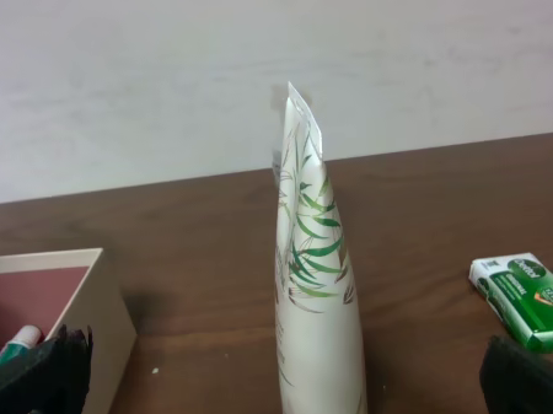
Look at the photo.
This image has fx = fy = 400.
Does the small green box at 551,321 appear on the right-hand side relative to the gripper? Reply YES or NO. YES
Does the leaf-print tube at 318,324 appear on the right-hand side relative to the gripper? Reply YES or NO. YES
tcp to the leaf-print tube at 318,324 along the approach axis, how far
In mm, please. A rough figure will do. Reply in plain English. That'd be 69mm.
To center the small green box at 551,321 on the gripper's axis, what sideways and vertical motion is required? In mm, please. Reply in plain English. Shift 184mm right and 107mm down.
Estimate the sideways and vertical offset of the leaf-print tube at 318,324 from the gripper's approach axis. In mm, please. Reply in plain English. Move 15mm right and 44mm down.
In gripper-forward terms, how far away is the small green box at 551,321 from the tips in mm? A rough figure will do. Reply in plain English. Around 150mm to go.
